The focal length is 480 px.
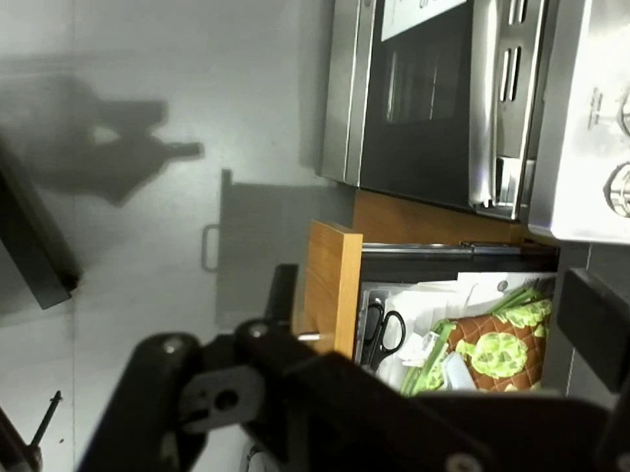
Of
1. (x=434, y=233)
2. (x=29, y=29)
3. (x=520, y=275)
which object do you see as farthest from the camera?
(x=29, y=29)

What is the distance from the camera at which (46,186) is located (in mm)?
1151

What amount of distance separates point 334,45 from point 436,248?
2.813 ft

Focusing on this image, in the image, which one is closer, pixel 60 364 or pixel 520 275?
pixel 520 275

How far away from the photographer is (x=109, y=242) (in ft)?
3.945

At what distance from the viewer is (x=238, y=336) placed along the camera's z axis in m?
0.114

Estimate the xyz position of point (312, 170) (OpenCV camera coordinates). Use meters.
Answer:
(-0.007, -0.179, 1.307)

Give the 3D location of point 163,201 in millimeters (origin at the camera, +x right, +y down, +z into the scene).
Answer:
(-375, -86, 1221)

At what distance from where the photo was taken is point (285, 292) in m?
0.139

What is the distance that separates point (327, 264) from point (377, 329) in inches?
4.40

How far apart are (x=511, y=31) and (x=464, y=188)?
18.9 cm

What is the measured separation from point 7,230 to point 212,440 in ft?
2.463

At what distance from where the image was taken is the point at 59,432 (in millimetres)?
1242

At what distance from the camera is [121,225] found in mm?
1203

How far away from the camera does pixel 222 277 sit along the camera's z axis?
1291 mm

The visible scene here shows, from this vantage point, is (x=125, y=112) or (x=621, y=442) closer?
(x=621, y=442)

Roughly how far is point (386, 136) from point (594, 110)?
48.2 centimetres

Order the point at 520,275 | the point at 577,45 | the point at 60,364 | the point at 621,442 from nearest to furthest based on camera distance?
the point at 621,442, the point at 577,45, the point at 520,275, the point at 60,364

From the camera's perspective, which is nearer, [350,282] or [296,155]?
[350,282]

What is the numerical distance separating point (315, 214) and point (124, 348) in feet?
1.964

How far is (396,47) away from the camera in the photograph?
827 millimetres

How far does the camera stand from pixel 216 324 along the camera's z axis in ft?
4.293

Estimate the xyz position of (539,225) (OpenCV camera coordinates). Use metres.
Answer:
(0.206, -0.010, 0.431)
